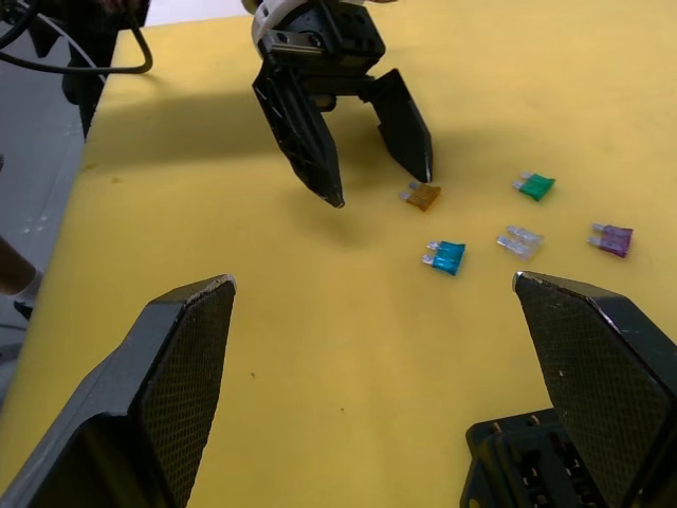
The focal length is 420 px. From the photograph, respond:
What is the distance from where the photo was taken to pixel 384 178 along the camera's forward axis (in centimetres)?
25.2

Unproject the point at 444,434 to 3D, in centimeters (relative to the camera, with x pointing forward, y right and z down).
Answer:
(16.2, 4.1, 7.1)

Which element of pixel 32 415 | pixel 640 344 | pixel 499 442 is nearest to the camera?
pixel 640 344

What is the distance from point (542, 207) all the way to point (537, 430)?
14.4 centimetres

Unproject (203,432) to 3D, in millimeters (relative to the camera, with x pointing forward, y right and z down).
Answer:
(81, -27, 35)

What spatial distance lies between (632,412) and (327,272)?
0.515ft

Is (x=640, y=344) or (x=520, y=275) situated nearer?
(x=640, y=344)

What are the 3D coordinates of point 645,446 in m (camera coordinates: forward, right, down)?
(0.062, 0.046, 0.029)

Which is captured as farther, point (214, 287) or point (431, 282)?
point (431, 282)

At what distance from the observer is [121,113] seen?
30.8 cm

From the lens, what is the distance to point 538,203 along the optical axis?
24.0cm

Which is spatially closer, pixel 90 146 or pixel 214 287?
pixel 214 287

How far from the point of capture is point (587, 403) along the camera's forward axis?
0.249 feet

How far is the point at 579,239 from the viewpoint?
0.733ft

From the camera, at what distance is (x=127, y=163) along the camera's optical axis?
272 mm

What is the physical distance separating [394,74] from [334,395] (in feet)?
0.63

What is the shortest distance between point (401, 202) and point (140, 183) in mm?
164

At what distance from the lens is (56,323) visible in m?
0.20

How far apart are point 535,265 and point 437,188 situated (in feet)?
0.22

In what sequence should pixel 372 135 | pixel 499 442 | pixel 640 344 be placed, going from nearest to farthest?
pixel 640 344 < pixel 499 442 < pixel 372 135

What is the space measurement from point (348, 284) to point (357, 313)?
0.68 inches

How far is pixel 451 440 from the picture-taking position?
0.526 ft

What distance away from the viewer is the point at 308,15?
0.22 metres
